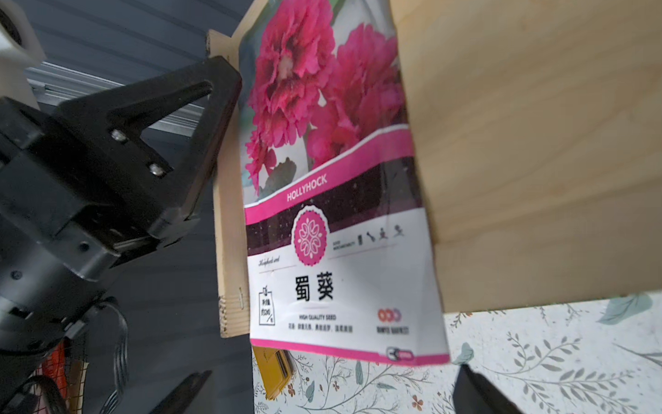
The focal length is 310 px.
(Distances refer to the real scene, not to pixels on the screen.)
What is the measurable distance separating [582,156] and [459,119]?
0.033 meters

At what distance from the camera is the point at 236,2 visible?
44.8cm

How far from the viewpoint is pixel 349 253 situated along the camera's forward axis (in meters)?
0.115

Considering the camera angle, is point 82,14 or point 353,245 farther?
point 82,14

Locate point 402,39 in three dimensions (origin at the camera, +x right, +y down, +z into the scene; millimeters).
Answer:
(26, -56, 111)

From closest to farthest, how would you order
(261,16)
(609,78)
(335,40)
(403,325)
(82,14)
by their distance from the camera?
1. (609,78)
2. (403,325)
3. (335,40)
4. (261,16)
5. (82,14)

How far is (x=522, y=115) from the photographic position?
80 mm

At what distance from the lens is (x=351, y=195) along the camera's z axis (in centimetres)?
11.6

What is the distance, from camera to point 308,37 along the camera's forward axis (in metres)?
0.144

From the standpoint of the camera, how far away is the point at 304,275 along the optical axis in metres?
0.134

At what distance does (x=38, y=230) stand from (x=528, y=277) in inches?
6.67

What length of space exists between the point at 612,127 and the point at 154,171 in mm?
174

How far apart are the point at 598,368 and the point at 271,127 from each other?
0.279 meters

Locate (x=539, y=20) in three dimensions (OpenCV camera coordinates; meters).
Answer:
(0.054, -0.045, 0.080)

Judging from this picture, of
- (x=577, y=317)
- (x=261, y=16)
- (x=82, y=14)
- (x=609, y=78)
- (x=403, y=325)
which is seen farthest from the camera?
(x=82, y=14)

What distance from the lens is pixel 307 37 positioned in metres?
0.145

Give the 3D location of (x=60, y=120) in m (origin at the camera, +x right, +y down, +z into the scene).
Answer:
(-0.120, -0.036, 0.141)

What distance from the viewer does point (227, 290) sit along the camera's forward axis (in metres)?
0.166

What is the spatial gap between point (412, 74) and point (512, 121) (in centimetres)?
3.8

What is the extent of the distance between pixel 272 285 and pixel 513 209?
0.365 ft

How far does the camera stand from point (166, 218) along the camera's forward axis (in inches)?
6.02

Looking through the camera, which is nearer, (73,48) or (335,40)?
(335,40)

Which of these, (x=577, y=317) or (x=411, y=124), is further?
(x=577, y=317)
